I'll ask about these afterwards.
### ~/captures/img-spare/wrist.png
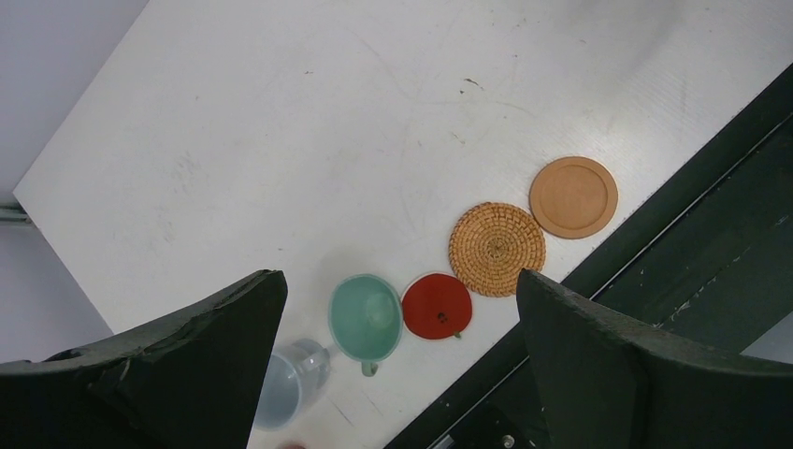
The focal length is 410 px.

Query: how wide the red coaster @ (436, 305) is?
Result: It's about 0.084 metres across.
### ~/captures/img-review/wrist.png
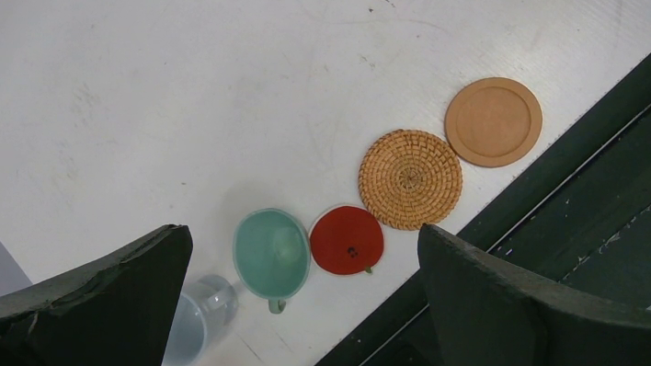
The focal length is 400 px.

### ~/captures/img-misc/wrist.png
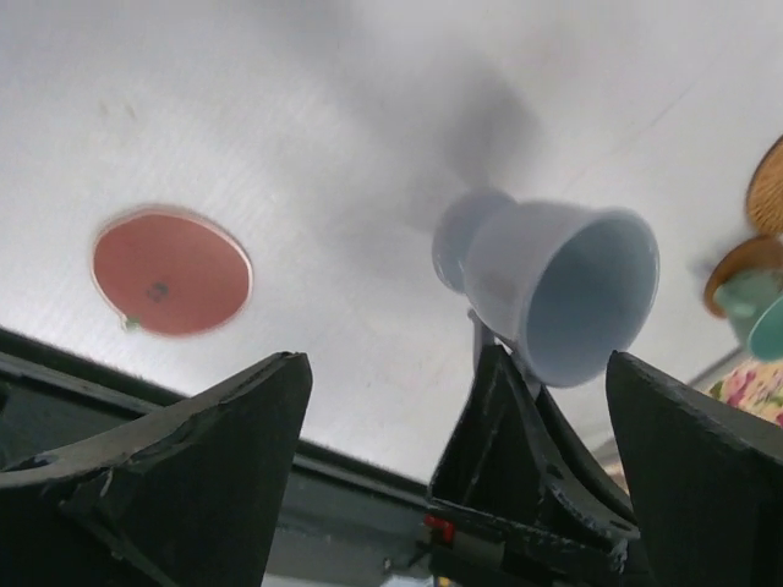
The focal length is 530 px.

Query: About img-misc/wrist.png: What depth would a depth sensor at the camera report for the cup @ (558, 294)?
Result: Estimated at 0.279 metres.
